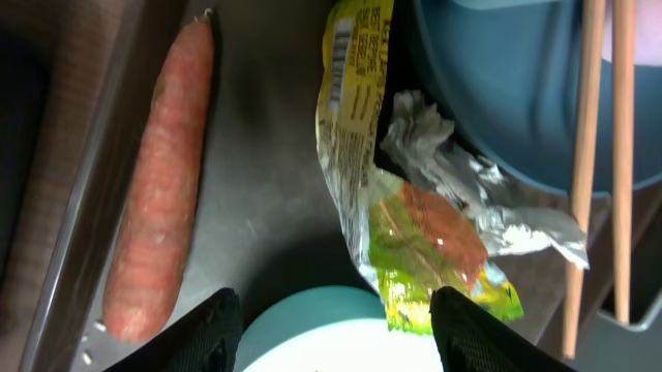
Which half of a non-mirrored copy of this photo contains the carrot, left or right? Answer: Left.
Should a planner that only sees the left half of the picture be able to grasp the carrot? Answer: Yes.
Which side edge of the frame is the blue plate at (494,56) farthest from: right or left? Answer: Left.
